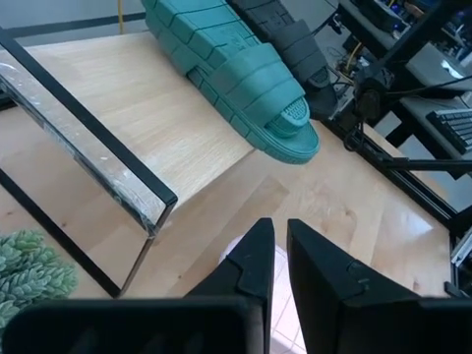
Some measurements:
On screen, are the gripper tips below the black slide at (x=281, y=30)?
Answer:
Yes.
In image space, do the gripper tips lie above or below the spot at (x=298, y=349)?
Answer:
The gripper tips appear above the spot at (x=298, y=349) in the photo.
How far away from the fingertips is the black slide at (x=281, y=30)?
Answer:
From the end effector fingertips to the black slide at (x=281, y=30) it is 35.6 centimetres.
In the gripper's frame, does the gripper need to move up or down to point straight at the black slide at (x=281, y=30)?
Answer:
In gripper coordinates, pointing straight at the black slide at (x=281, y=30) requires the gripper to move up.
